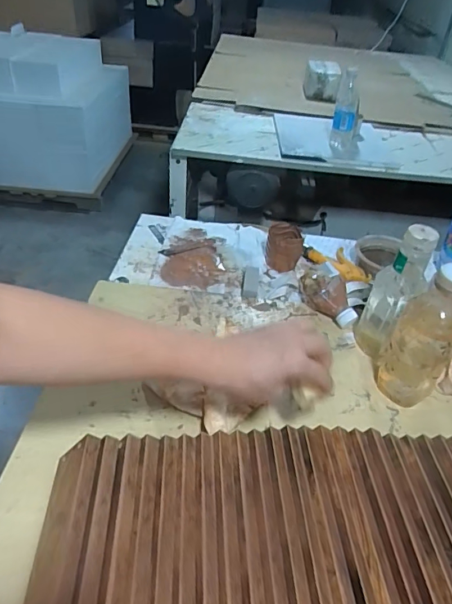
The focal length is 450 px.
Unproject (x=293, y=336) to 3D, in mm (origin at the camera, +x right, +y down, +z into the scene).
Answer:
(67, 34, 446)

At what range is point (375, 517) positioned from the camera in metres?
0.43

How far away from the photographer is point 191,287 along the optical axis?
0.78 m

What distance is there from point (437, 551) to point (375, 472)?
0.283 feet

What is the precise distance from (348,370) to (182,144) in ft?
2.95

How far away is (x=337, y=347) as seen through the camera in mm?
686

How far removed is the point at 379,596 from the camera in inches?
14.63

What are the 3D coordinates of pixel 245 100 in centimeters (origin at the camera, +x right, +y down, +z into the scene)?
(7.0, -72.3, 159.6)

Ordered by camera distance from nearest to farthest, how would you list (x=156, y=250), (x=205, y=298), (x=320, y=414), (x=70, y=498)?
(x=70, y=498) < (x=320, y=414) < (x=205, y=298) < (x=156, y=250)

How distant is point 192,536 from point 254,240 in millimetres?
629

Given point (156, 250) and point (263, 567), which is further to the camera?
point (156, 250)

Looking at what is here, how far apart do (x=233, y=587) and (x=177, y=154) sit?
3.719ft

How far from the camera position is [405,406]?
61.0 cm

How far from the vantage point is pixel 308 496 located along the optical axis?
17.51 inches

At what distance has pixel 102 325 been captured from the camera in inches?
14.96

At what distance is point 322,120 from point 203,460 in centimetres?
131.5

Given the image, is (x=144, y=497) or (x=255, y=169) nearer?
(x=144, y=497)

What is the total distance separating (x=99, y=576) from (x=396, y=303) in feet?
1.55

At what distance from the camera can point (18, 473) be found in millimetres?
495

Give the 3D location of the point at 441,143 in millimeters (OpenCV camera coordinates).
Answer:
(718, -526, 1477)

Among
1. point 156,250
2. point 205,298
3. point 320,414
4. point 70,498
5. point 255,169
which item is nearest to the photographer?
point 70,498

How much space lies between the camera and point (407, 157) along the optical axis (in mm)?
1355

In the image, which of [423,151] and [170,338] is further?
[423,151]
